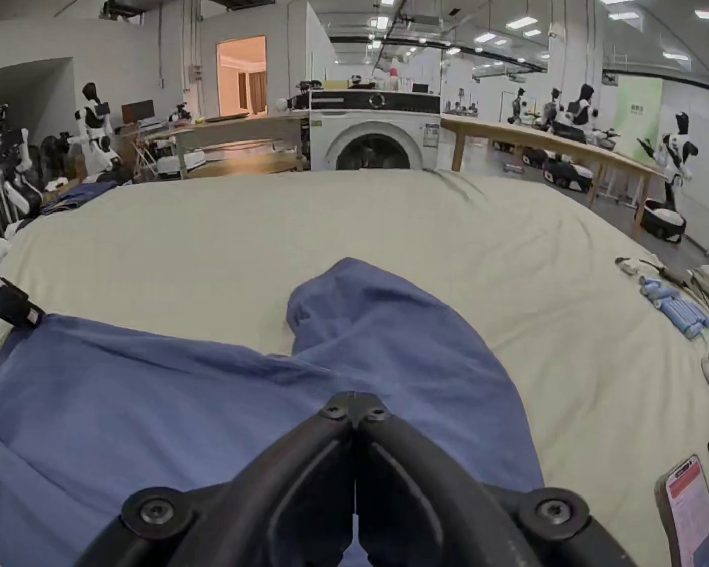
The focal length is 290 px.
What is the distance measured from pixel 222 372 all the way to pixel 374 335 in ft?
0.46

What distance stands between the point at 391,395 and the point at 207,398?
0.495ft

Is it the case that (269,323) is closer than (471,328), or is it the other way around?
(471,328)

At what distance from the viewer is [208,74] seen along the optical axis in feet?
14.62

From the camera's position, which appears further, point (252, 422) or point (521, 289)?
point (521, 289)

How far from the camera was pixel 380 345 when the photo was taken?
24.9 cm

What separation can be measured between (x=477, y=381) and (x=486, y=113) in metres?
7.84

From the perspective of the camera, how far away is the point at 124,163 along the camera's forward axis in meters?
2.67

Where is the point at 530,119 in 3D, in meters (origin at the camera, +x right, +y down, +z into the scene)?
(3.829, -3.510, 4.745)

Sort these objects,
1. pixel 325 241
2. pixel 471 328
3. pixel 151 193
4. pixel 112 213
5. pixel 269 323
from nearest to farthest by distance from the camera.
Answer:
pixel 471 328
pixel 269 323
pixel 325 241
pixel 112 213
pixel 151 193

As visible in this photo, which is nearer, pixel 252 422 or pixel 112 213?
pixel 252 422

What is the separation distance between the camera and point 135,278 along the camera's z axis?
348 mm

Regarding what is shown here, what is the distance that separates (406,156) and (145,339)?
4.113 ft

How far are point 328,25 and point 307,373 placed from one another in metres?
8.76

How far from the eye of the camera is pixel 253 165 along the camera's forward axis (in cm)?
158.6

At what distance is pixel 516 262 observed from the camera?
1.283 feet

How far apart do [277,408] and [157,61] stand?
682.4 centimetres

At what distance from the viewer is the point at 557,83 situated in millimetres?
3916

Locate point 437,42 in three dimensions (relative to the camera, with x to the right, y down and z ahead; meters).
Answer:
(2.208, -6.314, 5.524)

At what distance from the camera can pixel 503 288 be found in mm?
340

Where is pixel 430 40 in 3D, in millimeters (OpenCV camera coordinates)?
(2006, -6363, 5527)

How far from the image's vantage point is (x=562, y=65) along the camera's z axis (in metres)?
3.60

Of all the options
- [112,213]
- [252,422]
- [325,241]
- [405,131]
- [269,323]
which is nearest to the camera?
[252,422]
